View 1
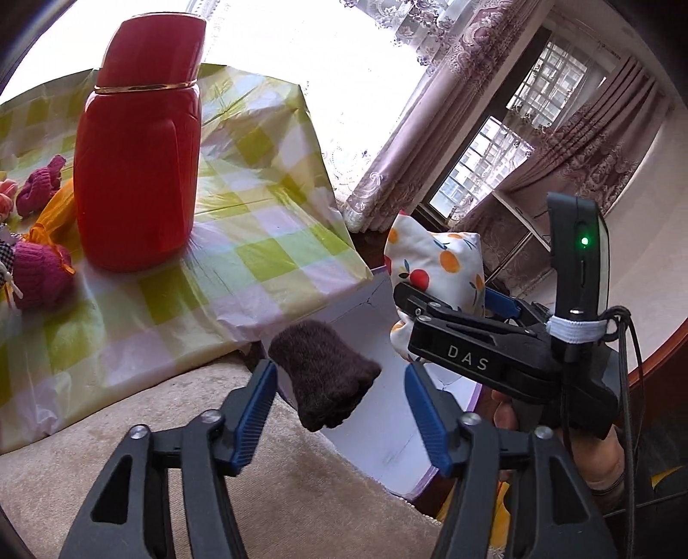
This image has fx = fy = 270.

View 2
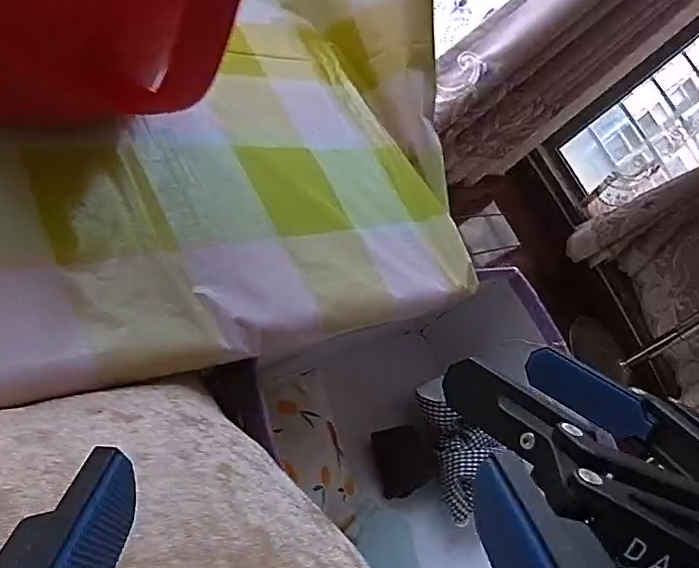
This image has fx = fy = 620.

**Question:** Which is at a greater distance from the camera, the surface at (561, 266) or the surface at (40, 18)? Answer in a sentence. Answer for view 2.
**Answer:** The surface at (561, 266) is further away.

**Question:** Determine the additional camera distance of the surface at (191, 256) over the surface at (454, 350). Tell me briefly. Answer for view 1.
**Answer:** Something like 0.131m.

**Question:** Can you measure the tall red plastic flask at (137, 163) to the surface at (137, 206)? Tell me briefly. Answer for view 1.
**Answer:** Roughly 0.039m in a straight line.

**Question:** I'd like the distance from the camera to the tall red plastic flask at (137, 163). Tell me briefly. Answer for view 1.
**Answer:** About 0.128m from the camera.

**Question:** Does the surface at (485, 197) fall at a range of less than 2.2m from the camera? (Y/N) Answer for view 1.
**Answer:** Y

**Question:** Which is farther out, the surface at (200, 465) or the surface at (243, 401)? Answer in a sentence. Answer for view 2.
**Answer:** The surface at (243, 401), it's more distant.

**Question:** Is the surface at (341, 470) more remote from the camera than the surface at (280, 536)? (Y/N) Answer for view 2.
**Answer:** Y

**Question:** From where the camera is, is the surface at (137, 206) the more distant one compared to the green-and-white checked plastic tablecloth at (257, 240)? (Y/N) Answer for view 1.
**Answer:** N

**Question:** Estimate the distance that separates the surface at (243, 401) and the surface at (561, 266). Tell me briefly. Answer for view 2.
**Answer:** Roughly 2.035m in a straight line.

